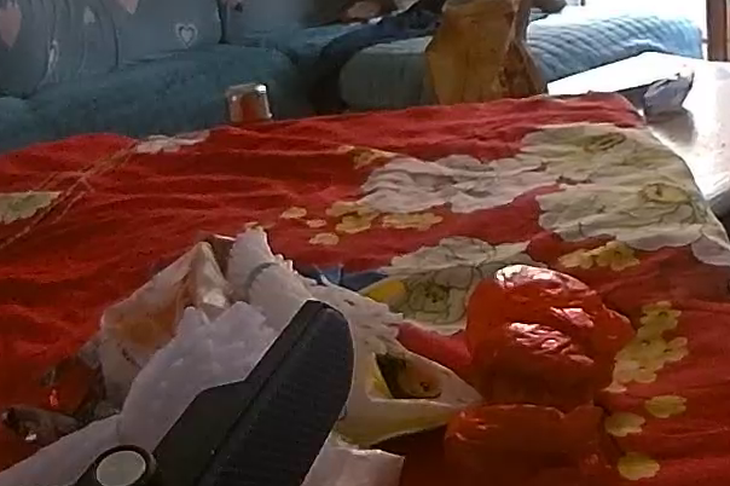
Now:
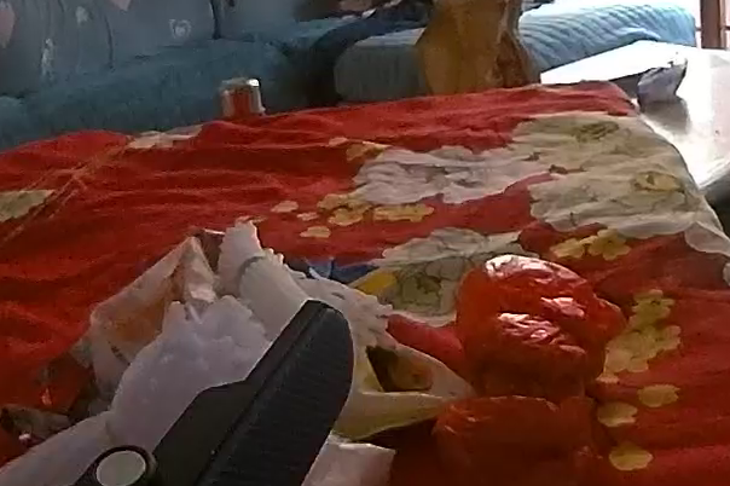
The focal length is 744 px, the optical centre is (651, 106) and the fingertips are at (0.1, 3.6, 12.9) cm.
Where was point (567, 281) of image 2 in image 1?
[576, 291]
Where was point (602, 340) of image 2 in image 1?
[611, 350]
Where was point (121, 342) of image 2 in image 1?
[130, 345]
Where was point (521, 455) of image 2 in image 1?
[528, 461]
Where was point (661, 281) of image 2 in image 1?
[669, 292]
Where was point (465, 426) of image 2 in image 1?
[476, 433]
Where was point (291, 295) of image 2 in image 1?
[297, 299]
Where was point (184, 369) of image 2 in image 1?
[196, 373]
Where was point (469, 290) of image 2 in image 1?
[479, 299]
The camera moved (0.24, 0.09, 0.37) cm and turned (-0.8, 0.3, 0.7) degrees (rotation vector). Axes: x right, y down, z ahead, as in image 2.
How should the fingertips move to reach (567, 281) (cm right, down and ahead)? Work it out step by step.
In image 1: (576, 291)
Lens distortion: small
Corrected for the turn = (576, 291) rotated by (0.8, -0.3, -0.7) degrees = (575, 281)
Shift in x = 575 - 567 = 8 px, too small to triangulate
Estimated depth ~ 32.8 cm
Right of the camera ~ -3.8 cm
Down from the camera ~ 7.9 cm
Offset = (right, down, depth) - fingertips = (-3.8, 7.9, 32.8) - (0.1, 3.6, 12.9) = (-3.9, 4.3, 19.9) cm
Between the fingers? no
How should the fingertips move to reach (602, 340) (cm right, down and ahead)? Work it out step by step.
In image 1: (611, 350)
Lens distortion: small
Corrected for the turn = (611, 350) rotated by (0.8, -0.3, -0.7) degrees = (610, 339)
Shift in x = 610 - 602 = 8 px, too small to triangulate
Estimated depth ~ 30.0 cm
Right of the camera ~ -2.1 cm
Down from the camera ~ 9.8 cm
Offset = (right, down, depth) - fingertips = (-2.1, 9.8, 30.0) - (0.1, 3.6, 12.9) = (-2.2, 6.2, 17.1) cm
Between the fingers? no
